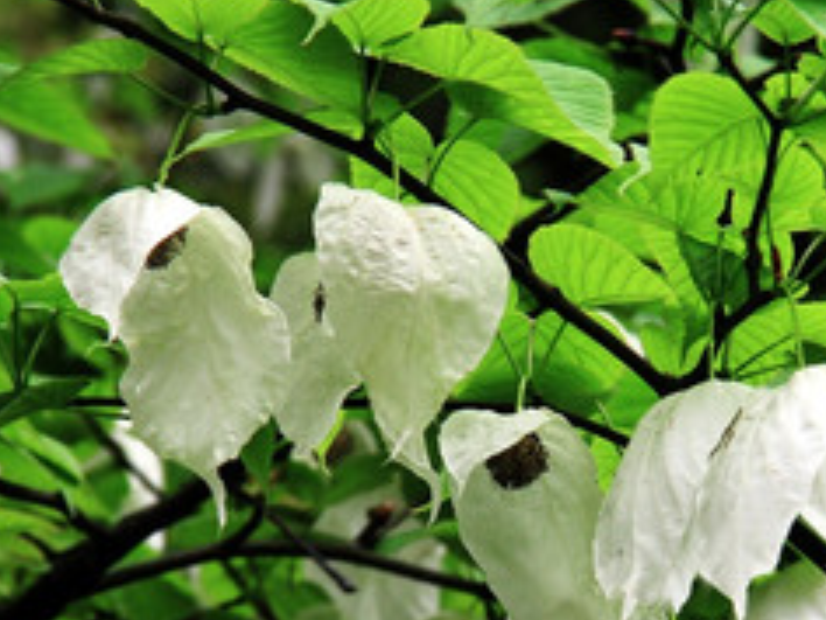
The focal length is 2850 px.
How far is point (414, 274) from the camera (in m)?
0.965
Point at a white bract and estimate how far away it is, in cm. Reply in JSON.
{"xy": [561, 597], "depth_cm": 99.3}
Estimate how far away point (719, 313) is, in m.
1.073
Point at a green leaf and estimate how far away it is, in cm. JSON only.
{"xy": [502, 85], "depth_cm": 102.6}
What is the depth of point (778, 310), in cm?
105.9
